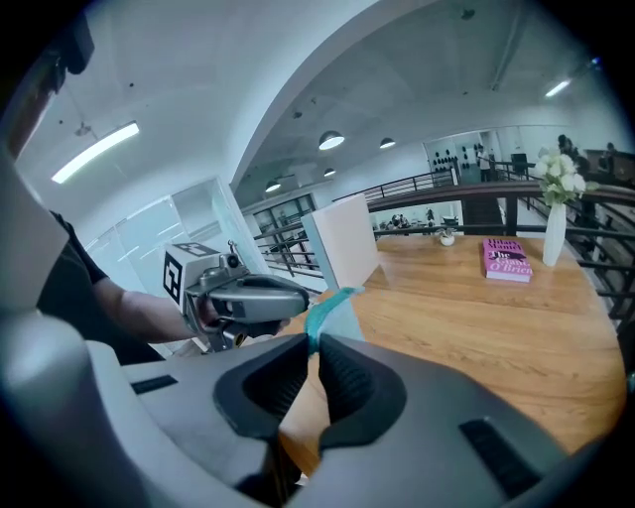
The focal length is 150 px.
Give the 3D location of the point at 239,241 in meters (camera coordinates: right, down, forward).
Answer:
(-1.684, -0.401, 2.995)

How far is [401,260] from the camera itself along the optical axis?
1.971 feet

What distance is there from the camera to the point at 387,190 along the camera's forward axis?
5.073m

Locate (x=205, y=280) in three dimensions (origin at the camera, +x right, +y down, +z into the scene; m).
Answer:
(-0.128, 0.023, 0.147)

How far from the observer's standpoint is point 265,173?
14.026 feet

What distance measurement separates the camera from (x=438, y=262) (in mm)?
484

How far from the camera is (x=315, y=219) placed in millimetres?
450

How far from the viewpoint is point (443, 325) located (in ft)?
0.933

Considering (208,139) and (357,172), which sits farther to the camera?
(357,172)

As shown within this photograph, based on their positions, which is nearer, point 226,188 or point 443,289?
point 443,289

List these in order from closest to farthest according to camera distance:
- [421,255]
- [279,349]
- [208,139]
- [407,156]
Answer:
[279,349]
[421,255]
[208,139]
[407,156]

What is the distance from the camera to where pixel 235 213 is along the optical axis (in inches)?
97.07

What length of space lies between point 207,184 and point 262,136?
1562mm

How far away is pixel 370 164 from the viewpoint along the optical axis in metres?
4.911

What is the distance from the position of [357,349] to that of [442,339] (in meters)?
0.341

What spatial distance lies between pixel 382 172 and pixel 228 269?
6.228m

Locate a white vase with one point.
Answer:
(555,233)

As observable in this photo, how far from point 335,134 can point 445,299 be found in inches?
118.32
